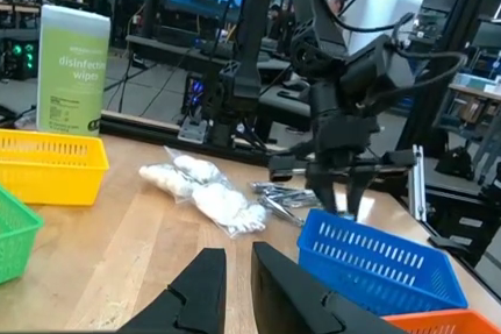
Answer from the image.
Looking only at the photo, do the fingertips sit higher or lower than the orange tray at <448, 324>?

In the photo, the fingertips appear higher than the orange tray at <448, 324>.

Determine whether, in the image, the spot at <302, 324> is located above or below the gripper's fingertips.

The spot at <302, 324> appears below the gripper's fingertips in the image.

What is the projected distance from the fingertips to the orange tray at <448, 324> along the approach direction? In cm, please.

16.2 centimetres ahead.

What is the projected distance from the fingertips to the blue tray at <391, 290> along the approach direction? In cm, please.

19.8 centimetres ahead.

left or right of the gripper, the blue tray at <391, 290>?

Right, judging by the image.

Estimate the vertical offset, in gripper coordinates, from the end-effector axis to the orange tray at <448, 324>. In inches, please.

You'd move 6.3 inches down.

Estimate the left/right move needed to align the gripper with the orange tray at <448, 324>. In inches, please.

7.8 inches right, approximately.

